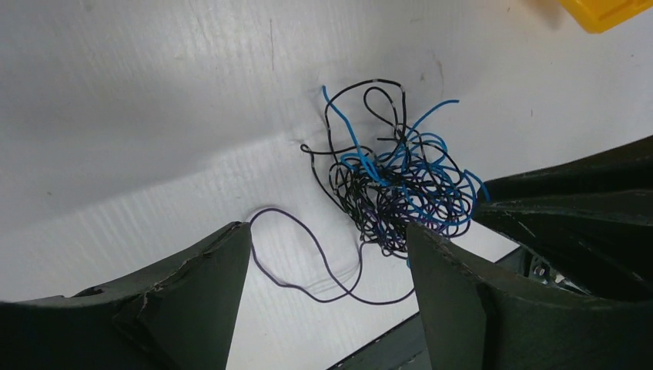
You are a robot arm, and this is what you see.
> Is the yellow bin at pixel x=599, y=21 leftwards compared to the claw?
No.
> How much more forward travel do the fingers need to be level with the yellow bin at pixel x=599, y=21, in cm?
Around 16.2 cm.
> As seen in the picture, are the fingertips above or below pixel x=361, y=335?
Above.
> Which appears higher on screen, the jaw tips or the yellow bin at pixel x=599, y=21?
The yellow bin at pixel x=599, y=21.
